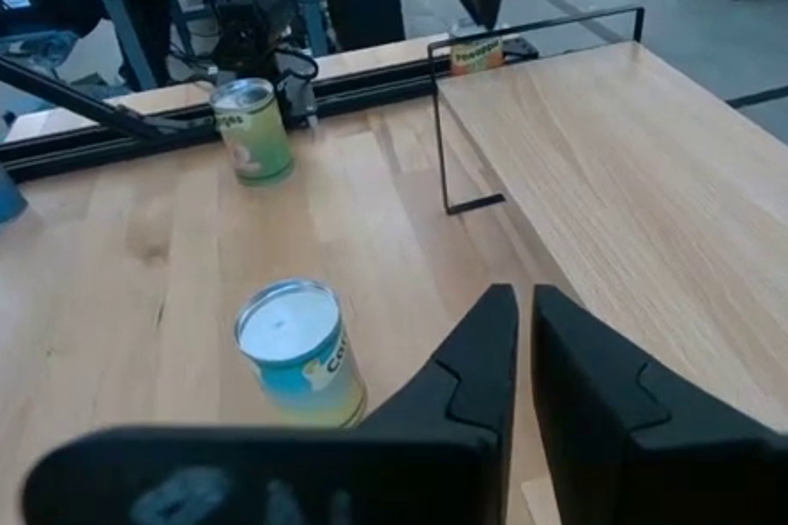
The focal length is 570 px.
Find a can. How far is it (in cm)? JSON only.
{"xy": [290, 331], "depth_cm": 36.2}
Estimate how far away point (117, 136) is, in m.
0.712
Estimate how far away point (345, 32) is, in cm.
257.3
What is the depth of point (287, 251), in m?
0.559
